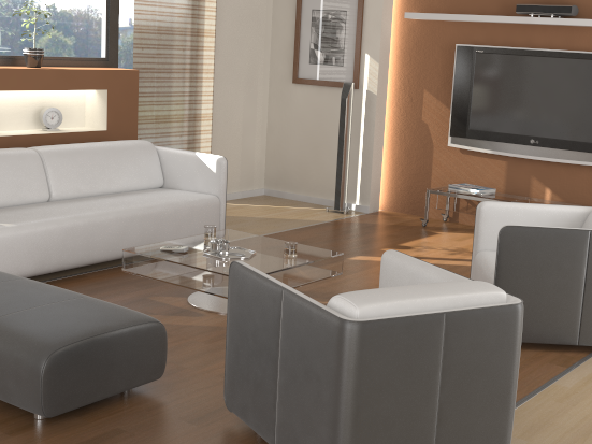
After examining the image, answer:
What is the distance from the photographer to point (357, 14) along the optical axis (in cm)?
845

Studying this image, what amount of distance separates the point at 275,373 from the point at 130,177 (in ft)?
12.3

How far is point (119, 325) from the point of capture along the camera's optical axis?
391cm

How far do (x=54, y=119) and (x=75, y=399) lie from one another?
3906 millimetres

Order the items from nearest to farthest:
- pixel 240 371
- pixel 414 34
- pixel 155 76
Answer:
1. pixel 240 371
2. pixel 155 76
3. pixel 414 34

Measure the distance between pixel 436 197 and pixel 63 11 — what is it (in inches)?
139

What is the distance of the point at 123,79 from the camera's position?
7542 mm

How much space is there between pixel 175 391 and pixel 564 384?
5.93ft

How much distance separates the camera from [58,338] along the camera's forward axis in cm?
371

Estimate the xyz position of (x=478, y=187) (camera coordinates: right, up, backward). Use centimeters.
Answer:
(154, 29, -797)

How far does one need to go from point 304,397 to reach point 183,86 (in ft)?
17.6

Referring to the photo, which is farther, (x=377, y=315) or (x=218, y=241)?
(x=218, y=241)

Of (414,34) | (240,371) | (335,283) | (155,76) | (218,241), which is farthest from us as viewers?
(414,34)

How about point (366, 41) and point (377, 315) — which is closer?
point (377, 315)

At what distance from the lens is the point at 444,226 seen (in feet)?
26.9

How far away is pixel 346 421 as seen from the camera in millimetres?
3054

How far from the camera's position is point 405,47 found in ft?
27.9

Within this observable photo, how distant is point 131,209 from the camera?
621cm

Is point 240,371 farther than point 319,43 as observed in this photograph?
No

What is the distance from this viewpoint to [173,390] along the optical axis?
4.14m

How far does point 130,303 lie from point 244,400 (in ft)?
6.23

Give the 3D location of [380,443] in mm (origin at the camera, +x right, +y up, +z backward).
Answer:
(279, -725, -3120)

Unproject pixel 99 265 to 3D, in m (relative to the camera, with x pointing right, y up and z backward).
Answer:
(-1.28, -0.28, -6.25)
